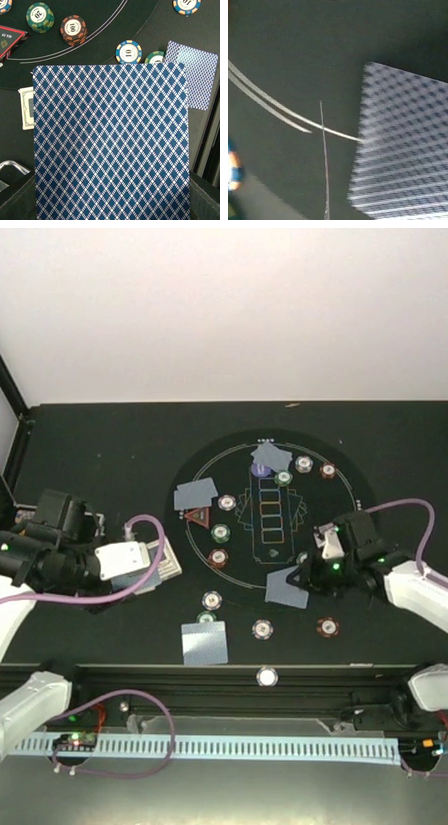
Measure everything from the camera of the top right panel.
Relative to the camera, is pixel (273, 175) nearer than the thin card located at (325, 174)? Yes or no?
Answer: no
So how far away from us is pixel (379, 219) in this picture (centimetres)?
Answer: Somewhere near 16.0 cm.
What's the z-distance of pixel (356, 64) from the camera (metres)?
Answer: Its depth is about 0.152 m.
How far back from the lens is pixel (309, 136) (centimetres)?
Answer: The camera is 18.0 cm from pixel (309, 136).
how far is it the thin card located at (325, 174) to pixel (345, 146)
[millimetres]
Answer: Roughly 20 mm.
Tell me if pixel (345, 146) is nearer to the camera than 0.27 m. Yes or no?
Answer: yes
